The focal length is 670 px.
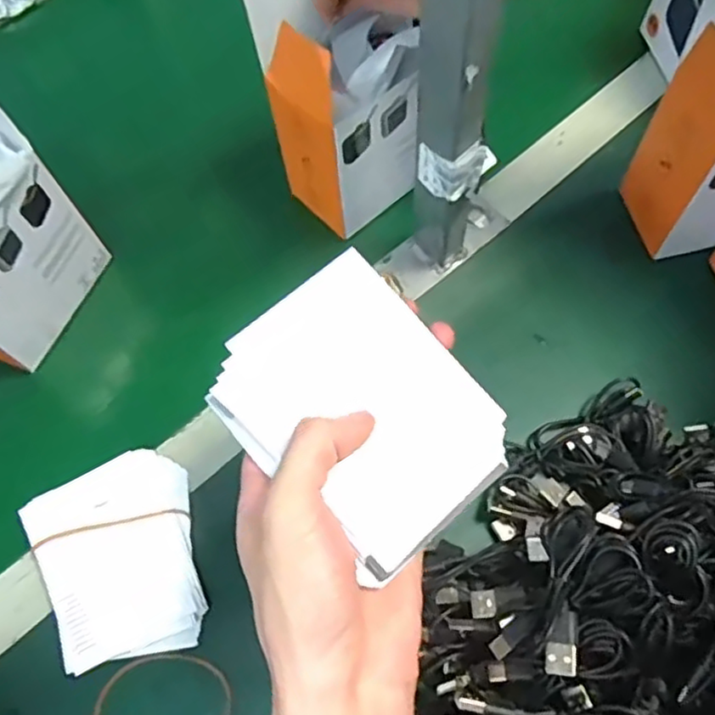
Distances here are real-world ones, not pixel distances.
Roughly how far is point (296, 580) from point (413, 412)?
0.09 m

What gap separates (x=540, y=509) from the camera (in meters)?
0.38

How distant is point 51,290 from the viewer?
431mm

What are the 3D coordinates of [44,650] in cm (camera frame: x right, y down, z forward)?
(-16.7, 15.6, 35.9)

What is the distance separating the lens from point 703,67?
356 mm

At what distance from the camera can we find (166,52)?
0.71m

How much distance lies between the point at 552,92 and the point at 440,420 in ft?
1.97

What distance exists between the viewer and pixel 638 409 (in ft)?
1.29

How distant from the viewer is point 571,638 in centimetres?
29.5

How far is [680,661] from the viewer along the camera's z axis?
0.31 m

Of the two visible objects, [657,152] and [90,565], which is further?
[657,152]

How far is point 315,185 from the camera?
45.4 cm

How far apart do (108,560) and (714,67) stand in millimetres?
420

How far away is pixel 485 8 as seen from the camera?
0.904 ft

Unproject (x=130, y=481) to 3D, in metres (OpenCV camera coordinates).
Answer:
(-0.135, 0.074, 0.401)

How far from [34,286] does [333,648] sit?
30.0 cm

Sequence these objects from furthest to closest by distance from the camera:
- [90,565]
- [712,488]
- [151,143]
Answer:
[151,143] → [90,565] → [712,488]

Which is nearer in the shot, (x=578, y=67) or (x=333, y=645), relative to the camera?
(x=333, y=645)

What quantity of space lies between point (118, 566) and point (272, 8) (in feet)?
1.05

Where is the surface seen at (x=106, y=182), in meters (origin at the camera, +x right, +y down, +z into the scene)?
(-0.282, -0.197, 0.757)

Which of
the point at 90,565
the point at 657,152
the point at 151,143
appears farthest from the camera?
the point at 151,143

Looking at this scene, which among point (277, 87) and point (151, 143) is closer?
point (277, 87)

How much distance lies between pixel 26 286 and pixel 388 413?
258 millimetres
